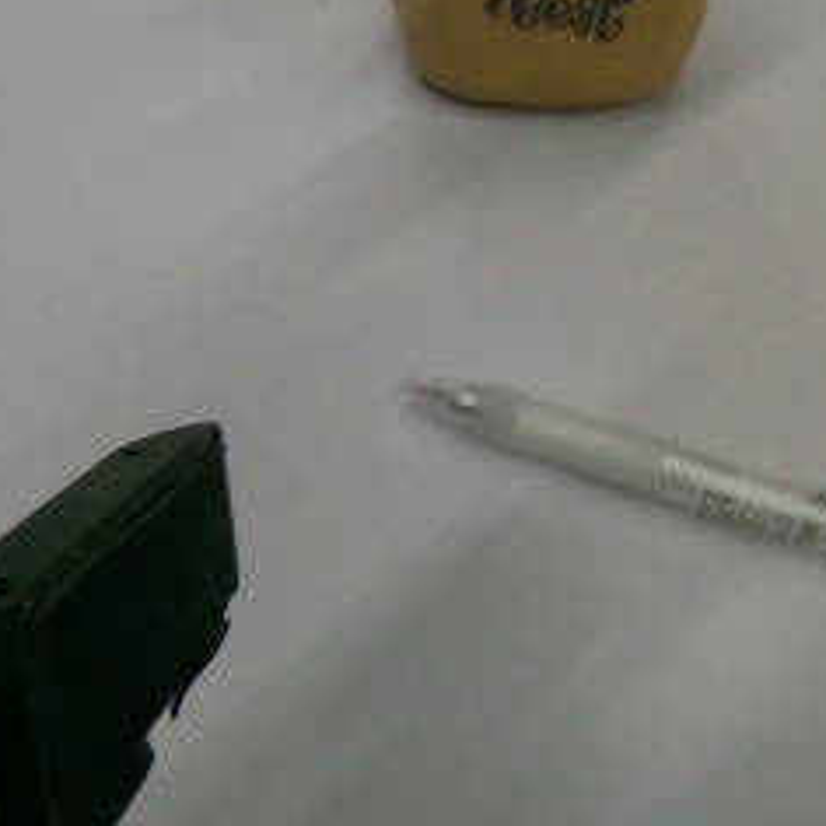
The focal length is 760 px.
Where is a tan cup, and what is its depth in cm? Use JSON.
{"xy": [551, 40], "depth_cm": 18.2}
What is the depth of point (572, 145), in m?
0.203
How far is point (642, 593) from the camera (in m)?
0.146
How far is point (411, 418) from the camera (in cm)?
16.2
